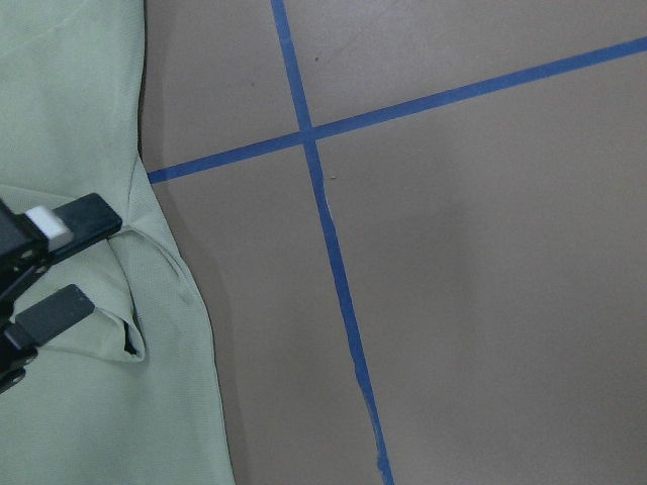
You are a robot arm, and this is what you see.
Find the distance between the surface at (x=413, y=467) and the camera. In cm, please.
Somewhere near 34.7 centimeters.

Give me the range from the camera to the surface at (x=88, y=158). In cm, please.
I'd say 38.2 centimeters.

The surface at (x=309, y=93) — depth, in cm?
Approximately 36.9 centimeters.

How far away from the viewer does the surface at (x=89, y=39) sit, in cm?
38.8 centimeters or so.

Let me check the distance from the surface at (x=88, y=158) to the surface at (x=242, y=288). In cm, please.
Just about 16.6 centimeters.

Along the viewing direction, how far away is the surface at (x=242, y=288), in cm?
The camera is 36.9 centimeters from the surface at (x=242, y=288).

